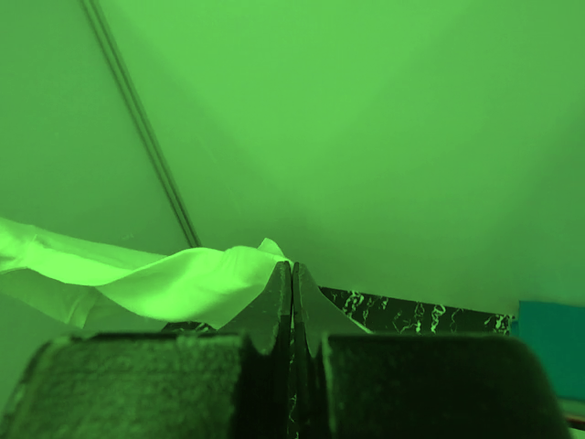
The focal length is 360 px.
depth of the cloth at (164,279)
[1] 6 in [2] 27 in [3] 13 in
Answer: [1]
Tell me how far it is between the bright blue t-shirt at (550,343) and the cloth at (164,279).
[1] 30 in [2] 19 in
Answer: [1]
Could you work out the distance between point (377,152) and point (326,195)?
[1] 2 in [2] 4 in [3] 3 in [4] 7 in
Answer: [4]
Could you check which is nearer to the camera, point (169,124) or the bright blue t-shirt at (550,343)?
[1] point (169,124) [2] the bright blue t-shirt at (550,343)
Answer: [2]
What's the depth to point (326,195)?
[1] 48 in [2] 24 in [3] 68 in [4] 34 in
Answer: [4]
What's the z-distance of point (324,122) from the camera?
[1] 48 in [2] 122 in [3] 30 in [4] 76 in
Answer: [3]
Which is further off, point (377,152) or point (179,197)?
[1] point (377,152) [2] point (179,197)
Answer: [2]
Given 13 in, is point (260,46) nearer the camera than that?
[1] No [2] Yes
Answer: [1]
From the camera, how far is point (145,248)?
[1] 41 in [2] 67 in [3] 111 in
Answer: [1]
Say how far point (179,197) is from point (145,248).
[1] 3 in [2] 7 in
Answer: [2]
